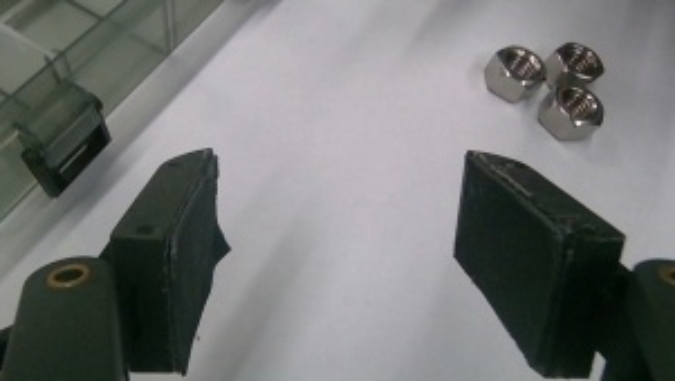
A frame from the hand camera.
Query: Distance of the nuts near 568,117 from the lens?
Result: 20.4 cm
Query: Is the spot at pixel 386,144 less than 10 cm from the camera?
Result: no
Query: The spot at pixel 478,207 closer than 6 cm to the lens?
Result: no
Query: Camera distance of the spot at pixel 245,43?
Result: 19.9 cm
